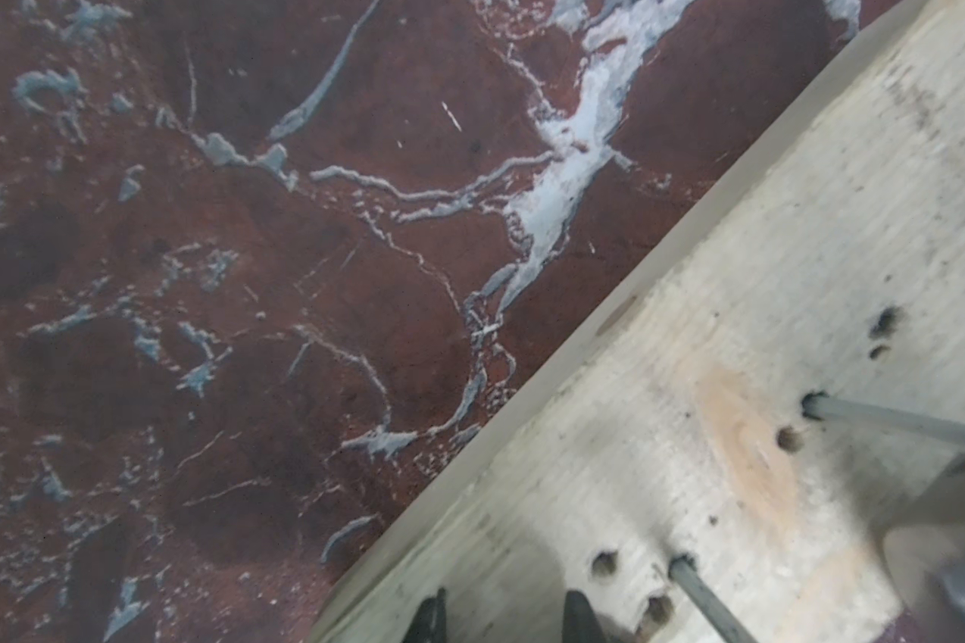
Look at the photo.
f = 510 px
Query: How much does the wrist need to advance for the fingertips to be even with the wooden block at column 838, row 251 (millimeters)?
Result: roughly 34 mm
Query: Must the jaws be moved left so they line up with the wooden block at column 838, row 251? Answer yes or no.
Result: no
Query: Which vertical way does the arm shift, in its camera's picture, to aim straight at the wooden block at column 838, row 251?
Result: up
